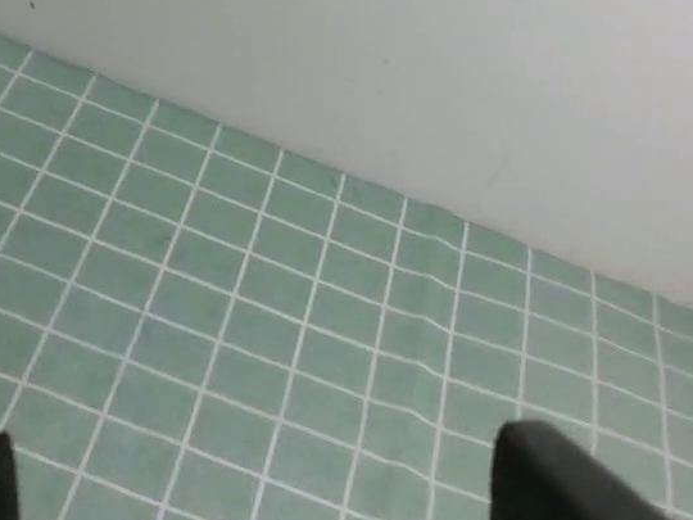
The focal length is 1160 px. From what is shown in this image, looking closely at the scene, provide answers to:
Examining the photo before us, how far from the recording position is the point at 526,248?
845mm

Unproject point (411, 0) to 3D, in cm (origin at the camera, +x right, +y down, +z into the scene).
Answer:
(3.9, -15.8, 71.3)

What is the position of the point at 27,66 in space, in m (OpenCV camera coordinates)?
(-0.222, -0.135, 0.789)

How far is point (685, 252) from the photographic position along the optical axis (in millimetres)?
825

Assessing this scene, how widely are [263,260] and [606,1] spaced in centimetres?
25.7

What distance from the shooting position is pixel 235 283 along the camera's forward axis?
0.728 meters

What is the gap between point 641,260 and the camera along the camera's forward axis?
2.753ft

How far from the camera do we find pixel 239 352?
2.275 ft

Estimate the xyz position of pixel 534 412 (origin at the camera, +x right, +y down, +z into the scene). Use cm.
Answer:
(11.5, 9.4, 74.7)

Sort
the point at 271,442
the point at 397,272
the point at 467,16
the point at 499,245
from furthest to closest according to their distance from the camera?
the point at 499,245, the point at 397,272, the point at 467,16, the point at 271,442

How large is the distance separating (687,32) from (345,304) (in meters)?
0.257

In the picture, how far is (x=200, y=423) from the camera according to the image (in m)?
0.650

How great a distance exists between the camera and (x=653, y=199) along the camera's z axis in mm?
796

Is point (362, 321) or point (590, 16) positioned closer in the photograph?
point (590, 16)

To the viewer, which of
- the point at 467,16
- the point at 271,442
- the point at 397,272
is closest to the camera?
the point at 271,442

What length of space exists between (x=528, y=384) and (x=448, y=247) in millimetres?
114

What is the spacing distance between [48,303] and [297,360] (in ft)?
0.501

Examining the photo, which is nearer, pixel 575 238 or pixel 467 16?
pixel 467 16

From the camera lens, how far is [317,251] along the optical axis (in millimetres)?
771

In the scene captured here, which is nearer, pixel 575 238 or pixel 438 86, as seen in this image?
pixel 438 86

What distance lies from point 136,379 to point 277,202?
18.7cm

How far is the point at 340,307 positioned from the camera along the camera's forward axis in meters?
0.745

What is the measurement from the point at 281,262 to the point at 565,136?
0.655 ft
